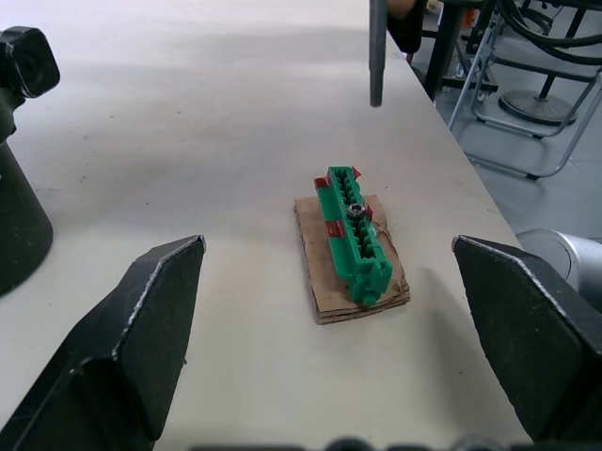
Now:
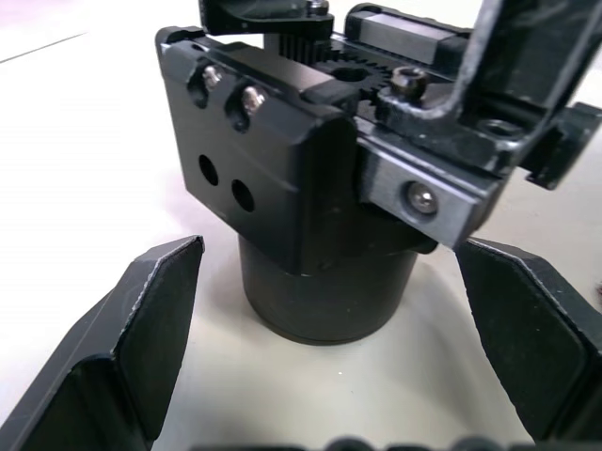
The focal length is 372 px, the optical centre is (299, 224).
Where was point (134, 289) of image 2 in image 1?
on the gripper
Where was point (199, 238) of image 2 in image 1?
on the gripper
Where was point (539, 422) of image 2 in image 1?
on the gripper
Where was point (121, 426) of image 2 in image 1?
on the gripper
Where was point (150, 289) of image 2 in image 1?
on the gripper
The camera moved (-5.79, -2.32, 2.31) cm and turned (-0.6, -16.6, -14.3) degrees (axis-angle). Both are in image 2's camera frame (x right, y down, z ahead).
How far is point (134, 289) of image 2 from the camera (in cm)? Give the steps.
In image 1: it moves with the camera, so can't triangulate
Depth ~ 6.7 cm
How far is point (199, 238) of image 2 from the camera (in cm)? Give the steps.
In image 1: it moves with the camera, so can't triangulate
Depth ~ 8.9 cm
